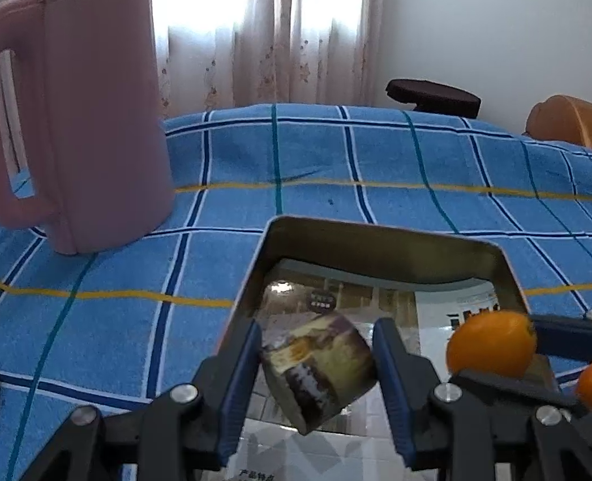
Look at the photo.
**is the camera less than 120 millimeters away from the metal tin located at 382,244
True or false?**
false

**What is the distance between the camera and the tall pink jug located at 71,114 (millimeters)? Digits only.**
196

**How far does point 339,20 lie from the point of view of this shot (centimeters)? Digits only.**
172.8

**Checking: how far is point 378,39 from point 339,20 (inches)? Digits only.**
19.2

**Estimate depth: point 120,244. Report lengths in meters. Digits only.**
0.261

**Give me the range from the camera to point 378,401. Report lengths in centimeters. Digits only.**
15.8

